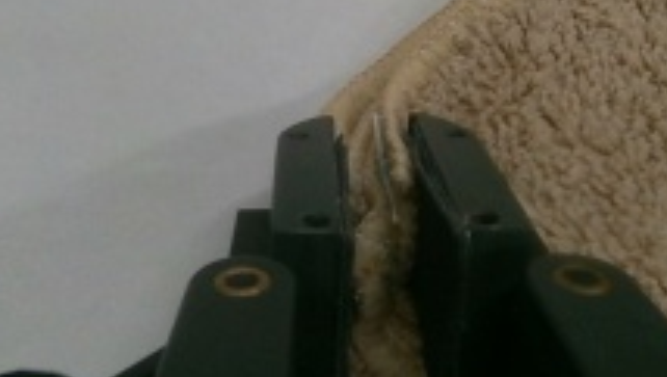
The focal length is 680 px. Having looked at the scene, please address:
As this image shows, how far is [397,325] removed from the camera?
0.09 m

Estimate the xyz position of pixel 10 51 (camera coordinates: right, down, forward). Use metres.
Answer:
(-0.055, -0.023, 0.112)

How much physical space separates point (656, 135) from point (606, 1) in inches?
1.26

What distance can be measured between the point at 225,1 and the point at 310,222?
0.07 meters

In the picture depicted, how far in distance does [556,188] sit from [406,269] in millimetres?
31

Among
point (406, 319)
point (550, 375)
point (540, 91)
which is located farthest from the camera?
point (540, 91)

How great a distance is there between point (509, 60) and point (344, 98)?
0.03 m

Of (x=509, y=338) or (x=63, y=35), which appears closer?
(x=509, y=338)

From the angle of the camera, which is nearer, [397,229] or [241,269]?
[241,269]

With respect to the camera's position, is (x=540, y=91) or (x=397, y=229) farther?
(x=540, y=91)

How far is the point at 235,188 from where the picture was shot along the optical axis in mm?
114

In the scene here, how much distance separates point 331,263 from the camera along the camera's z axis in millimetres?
75

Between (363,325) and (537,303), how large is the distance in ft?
0.09

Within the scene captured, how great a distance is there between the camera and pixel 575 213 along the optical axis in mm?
104

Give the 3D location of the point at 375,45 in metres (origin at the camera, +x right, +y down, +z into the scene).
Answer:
(0.008, -0.029, 0.134)

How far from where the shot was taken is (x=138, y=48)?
0.12 meters

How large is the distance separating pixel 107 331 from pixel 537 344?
2.46 inches

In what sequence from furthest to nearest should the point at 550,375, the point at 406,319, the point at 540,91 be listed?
the point at 540,91 → the point at 406,319 → the point at 550,375

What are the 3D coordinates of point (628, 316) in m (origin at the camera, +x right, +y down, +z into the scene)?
(0.027, 0.012, 0.064)

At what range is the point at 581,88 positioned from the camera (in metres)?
0.12

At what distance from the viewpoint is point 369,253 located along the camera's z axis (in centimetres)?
9.0

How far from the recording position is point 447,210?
7.8 cm

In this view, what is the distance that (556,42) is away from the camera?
0.12 meters
